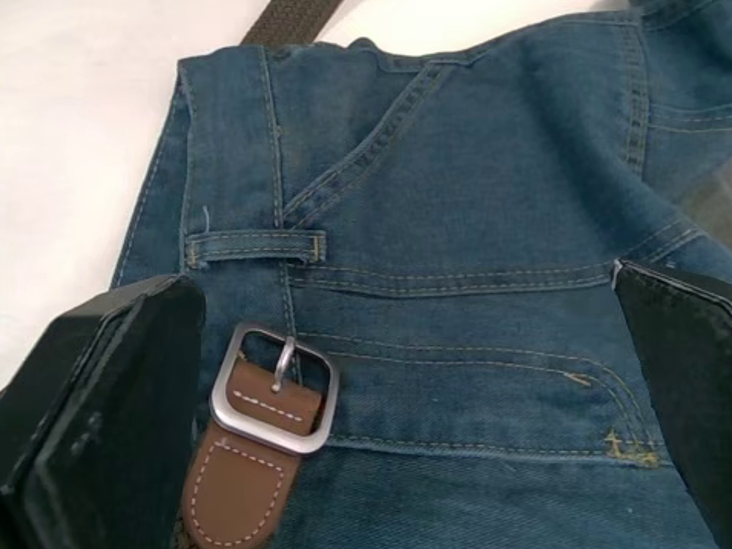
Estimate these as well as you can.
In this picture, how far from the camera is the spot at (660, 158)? 27.2 centimeters.
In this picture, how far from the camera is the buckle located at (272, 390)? 19.7 centimeters.
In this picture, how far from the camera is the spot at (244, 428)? 18.6 centimeters.
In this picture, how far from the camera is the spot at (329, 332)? 22.4 centimeters.
